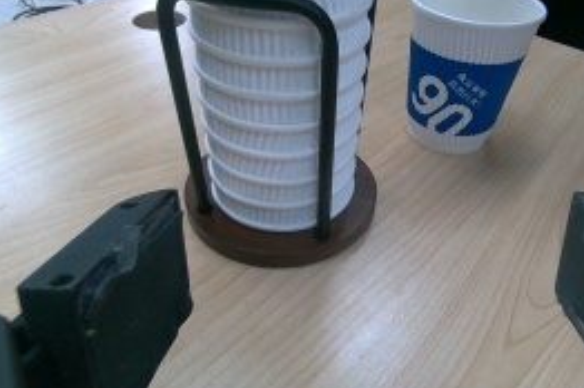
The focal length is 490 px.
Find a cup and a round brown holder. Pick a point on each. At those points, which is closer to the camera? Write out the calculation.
Cup: at (453, 76), depth ≈ 28.3 cm
Round brown holder: at (275, 250), depth ≈ 23.9 cm
Comparison: 23.9 < 28.3
Closer to the camera: round brown holder
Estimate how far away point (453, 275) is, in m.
0.248
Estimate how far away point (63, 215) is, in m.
0.263
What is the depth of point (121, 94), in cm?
35.6
